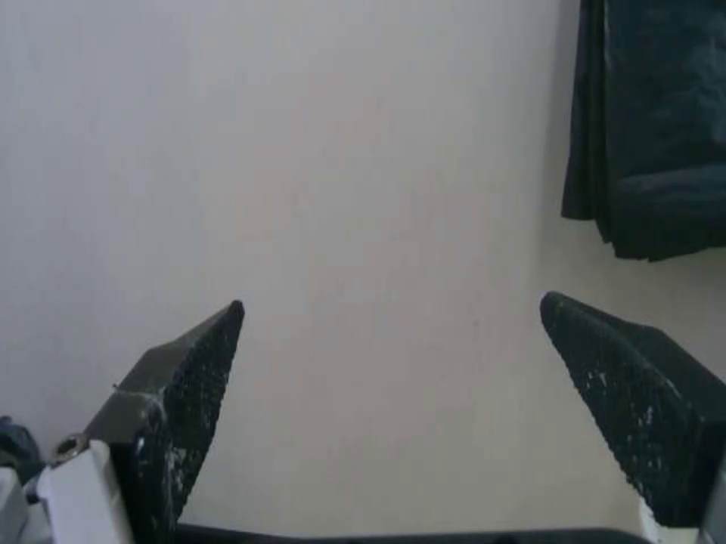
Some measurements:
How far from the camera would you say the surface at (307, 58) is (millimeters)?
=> about 383 mm
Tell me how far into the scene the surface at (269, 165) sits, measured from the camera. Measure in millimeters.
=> about 425 mm
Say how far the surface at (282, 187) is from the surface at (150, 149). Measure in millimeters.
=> about 168 mm
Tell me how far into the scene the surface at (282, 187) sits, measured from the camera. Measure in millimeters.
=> about 431 mm
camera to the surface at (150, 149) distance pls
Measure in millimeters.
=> about 444 mm
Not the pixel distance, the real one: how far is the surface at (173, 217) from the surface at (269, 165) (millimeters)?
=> about 143 mm
